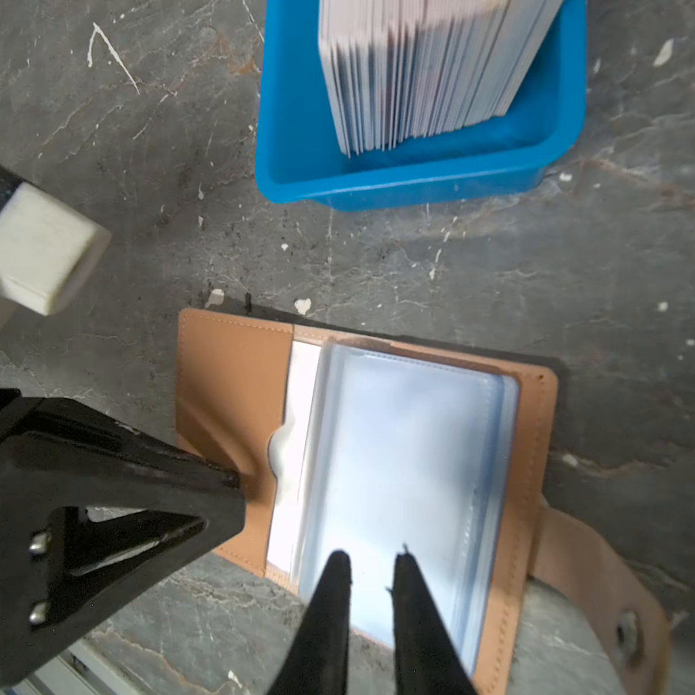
| in-plane offset from the gripper axis to the card holder at (231, 353) | 0.066 m to the left, 0.008 m up. |
| shift to point the gripper at the blue tray at (490, 157) | 0.028 m to the right, 0.084 m up. |
| forward fingertip travel left to the blue tray at (490, 157) | 0.046 m. |
